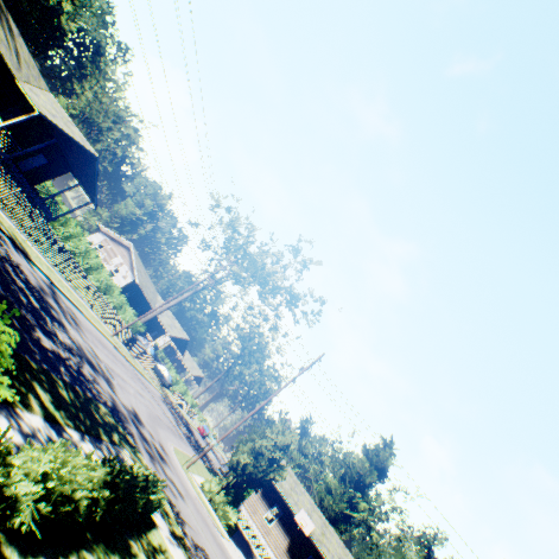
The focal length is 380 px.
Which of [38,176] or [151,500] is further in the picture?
[38,176]

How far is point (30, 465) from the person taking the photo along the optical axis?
5410mm

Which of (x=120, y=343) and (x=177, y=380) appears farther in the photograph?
(x=177, y=380)

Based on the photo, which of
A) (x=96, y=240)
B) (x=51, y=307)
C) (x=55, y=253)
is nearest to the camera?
(x=51, y=307)

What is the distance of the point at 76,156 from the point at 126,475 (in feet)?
101

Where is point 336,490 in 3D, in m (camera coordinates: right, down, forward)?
(7.18, 25.19, 48.02)

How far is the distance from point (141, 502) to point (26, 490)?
5.52 meters

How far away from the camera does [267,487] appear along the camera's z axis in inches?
1192

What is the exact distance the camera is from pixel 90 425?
12.0m

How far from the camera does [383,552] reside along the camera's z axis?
256ft

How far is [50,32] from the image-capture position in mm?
67342

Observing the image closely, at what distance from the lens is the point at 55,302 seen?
19.1 m

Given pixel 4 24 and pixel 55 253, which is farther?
pixel 4 24

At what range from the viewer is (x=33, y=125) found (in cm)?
3349

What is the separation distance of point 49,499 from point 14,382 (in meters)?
3.62

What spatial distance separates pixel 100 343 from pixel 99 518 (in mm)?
18143

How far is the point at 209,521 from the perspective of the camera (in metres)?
22.3

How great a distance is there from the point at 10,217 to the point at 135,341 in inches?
820

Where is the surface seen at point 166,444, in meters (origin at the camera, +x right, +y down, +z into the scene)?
(-6.73, 9.89, 24.88)

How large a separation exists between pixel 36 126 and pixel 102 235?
24.5 meters

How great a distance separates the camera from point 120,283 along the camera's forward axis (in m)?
53.3

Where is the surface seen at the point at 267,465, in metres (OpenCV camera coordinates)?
(-0.65, 12.83, 28.05)

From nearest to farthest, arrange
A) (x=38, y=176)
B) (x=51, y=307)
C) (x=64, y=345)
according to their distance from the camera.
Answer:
(x=64, y=345) → (x=51, y=307) → (x=38, y=176)
